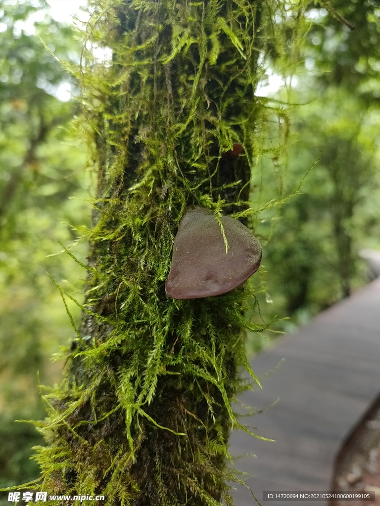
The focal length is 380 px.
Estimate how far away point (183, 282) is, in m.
0.179
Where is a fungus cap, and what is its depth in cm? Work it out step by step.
Position in the image: (211, 255)
Endpoints: (165, 290), (247, 228)
Size in the image = √((247 − 165)² + (290 − 228)²) = 103 px
True size ≈ 5.0 cm
Distance = focal length × true size / size in the image = 380 × 5.0 / 103 = 18.4 cm
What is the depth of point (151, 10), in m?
0.216
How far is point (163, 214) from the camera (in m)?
0.215
